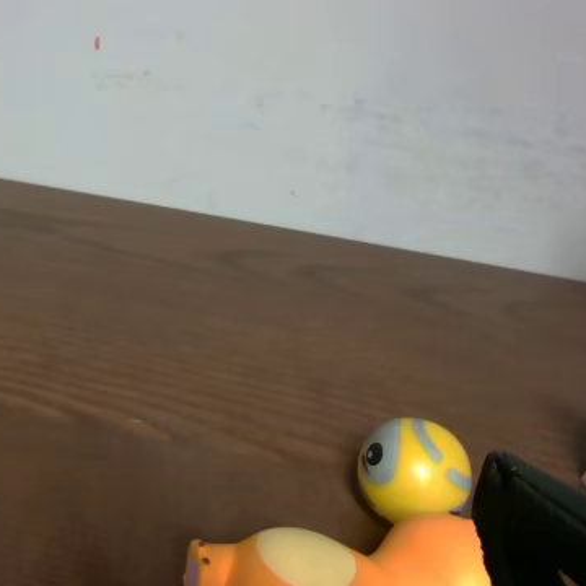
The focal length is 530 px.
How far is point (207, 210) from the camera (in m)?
0.62
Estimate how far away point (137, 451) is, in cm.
31.4
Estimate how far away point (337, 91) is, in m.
0.53
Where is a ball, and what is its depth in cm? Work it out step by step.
Location: (412, 463)
Endpoints: (359, 476), (468, 458)
Span in pixels = sqrt((468 - 359)^2 + (476 - 458)^2) = 110 px
Actual span: about 5.6 cm
Depth = focal length * actual span / span in pixels = 530 * 5.6 / 110 = 27.0 cm
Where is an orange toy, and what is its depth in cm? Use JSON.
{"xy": [430, 554], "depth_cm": 21.3}
